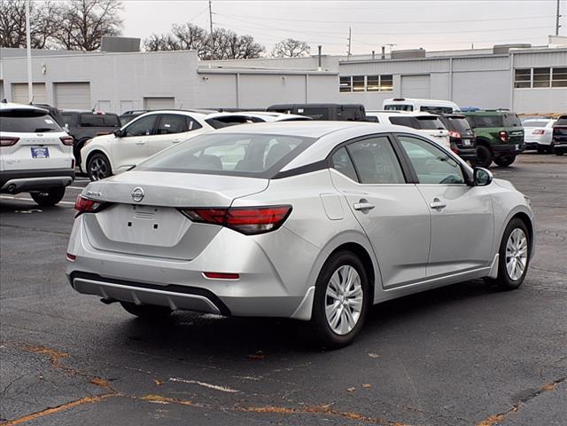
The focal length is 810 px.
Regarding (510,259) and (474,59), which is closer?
(510,259)

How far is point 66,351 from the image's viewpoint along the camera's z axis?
5.87m

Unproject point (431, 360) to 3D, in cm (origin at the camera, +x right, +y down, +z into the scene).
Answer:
(100, 100, 552)

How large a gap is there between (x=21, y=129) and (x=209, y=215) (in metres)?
9.64

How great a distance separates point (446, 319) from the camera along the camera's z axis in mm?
6629

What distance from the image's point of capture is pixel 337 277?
5727 millimetres

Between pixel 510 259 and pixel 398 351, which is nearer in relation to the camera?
pixel 398 351

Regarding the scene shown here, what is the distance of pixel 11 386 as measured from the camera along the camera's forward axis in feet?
16.9

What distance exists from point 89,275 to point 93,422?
1479 mm

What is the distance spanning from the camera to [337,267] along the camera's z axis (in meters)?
5.70

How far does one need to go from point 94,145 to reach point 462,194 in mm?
13663

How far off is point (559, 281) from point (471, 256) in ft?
5.06

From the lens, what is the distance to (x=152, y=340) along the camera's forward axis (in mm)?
6145

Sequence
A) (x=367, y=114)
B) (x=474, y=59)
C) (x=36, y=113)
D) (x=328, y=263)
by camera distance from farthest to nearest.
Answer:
1. (x=474, y=59)
2. (x=367, y=114)
3. (x=36, y=113)
4. (x=328, y=263)

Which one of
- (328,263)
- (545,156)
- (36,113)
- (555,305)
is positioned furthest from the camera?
(545,156)

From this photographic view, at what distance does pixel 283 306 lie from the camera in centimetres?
534

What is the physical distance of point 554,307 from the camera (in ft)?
23.0

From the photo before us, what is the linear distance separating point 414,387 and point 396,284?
4.56ft

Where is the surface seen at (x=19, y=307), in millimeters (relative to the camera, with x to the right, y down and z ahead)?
(-2355, 840, 7230)

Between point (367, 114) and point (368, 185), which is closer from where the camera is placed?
point (368, 185)

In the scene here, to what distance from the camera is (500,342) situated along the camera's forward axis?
594 cm

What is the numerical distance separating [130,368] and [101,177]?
14.4m

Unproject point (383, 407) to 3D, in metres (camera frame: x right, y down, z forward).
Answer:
(0.57, 1.11, 4.65)
